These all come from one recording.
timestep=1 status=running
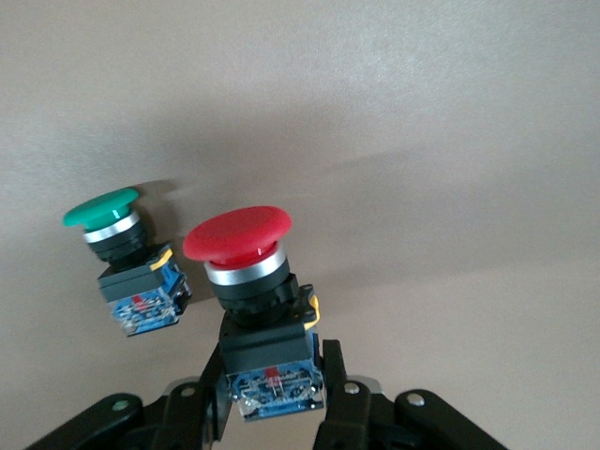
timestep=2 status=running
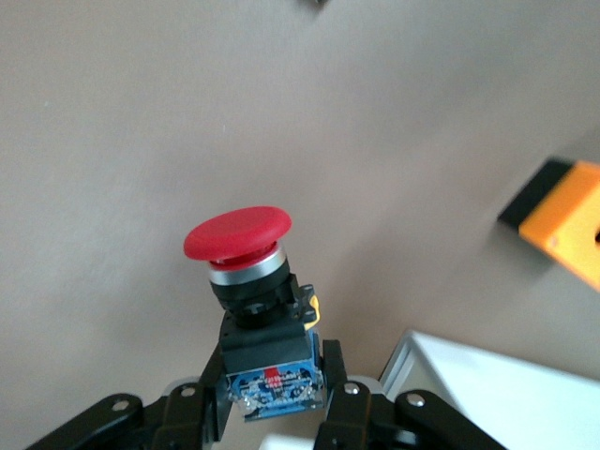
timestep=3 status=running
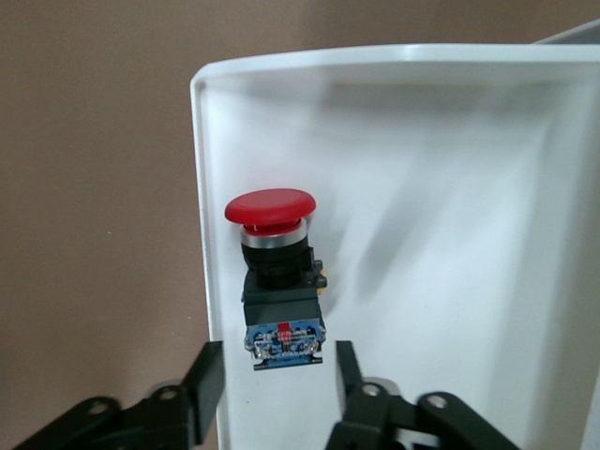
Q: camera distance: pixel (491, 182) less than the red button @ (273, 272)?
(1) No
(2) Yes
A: (1)
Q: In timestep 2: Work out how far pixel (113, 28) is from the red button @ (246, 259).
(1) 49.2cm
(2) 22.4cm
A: (2)
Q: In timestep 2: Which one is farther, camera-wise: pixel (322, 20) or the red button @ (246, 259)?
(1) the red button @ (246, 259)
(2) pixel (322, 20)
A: (2)
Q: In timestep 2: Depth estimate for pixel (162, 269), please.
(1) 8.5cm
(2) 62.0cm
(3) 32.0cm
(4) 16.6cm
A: (3)
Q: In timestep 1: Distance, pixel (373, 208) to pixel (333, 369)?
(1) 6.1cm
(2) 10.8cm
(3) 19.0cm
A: (2)
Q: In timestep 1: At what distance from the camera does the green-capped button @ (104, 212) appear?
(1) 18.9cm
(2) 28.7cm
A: (1)
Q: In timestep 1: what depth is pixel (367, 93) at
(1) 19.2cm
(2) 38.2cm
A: (1)
